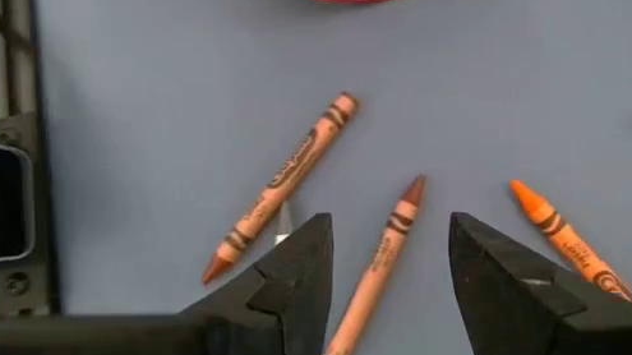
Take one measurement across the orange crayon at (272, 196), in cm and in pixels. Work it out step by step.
Real span ≈ 9.1 cm
Edges: (204, 283), (352, 97)
Span in pixels = sqrt((352 - 204)^2 + (283 - 97)^2) = 238 px
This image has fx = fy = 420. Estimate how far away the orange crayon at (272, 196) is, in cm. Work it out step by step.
Distance from the camera = focal length * real span / span in pixels = 420 * 9.1 / 238 = 16.1 cm
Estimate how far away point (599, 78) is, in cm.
16.4
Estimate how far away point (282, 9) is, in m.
0.18
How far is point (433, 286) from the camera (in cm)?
15.7
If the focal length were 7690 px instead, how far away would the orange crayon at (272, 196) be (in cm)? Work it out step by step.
Distance from the camera = focal length * real span / span in pixels = 7690 * 9.1 / 238 = 294.0 cm
